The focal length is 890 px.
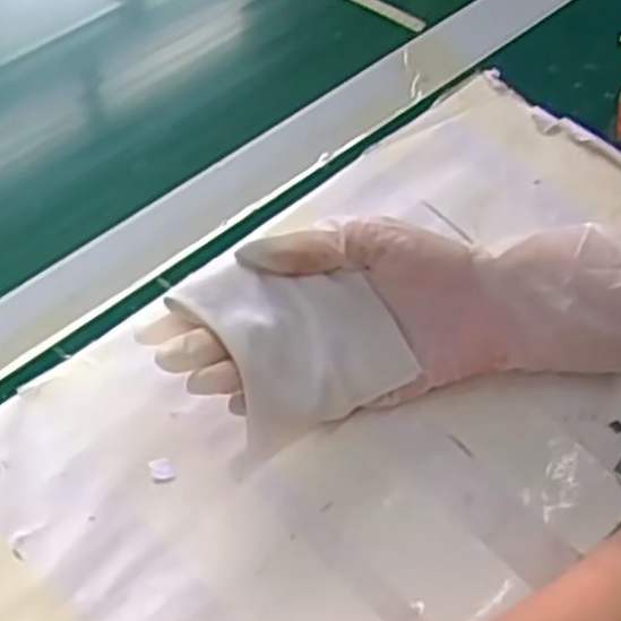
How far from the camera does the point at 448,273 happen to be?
409 millimetres

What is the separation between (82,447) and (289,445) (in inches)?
3.81

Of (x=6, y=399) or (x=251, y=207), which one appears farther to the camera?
(x=251, y=207)

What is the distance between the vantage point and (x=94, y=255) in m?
0.463

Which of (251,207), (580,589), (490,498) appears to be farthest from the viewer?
(251,207)

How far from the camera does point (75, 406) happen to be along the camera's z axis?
1.391 ft

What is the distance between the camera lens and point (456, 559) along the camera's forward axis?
1.293ft

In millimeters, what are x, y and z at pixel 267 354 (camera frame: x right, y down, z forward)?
(-19, 20, 391)

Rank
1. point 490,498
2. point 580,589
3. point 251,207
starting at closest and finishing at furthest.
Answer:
1. point 580,589
2. point 490,498
3. point 251,207

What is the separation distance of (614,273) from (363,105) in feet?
0.700

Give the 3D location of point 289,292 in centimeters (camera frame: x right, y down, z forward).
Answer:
(-1.0, -0.8, 42.0)

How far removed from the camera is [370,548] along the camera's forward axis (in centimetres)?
39.4

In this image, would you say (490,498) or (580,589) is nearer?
(580,589)

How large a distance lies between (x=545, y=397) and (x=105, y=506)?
0.219 metres

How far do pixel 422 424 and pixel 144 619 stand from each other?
0.516 feet

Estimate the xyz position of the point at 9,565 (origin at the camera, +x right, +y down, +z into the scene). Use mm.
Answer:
(-131, 110, 379)

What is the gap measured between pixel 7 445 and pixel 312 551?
14.9cm

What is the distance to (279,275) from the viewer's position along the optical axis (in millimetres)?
417

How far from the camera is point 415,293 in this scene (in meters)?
0.410

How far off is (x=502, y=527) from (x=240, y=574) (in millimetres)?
122

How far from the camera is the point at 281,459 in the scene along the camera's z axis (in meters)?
0.415

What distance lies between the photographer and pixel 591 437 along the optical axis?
0.436 metres
